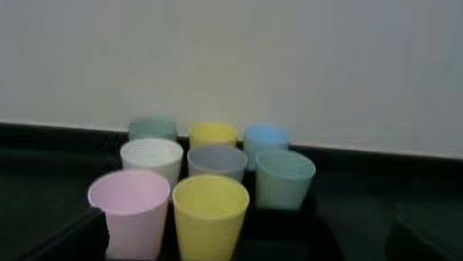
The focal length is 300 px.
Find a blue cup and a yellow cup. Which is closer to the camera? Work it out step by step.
Blue cup: pixel (257, 135), depth ≈ 46.8 cm
Yellow cup: pixel (211, 195), depth ≈ 31.9 cm
Compare the depths: 31.9 < 46.8
Closer: yellow cup
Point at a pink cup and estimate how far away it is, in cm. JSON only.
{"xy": [127, 193], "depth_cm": 31.3}
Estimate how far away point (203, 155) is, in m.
0.394
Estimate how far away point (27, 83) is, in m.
0.469
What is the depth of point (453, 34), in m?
0.467
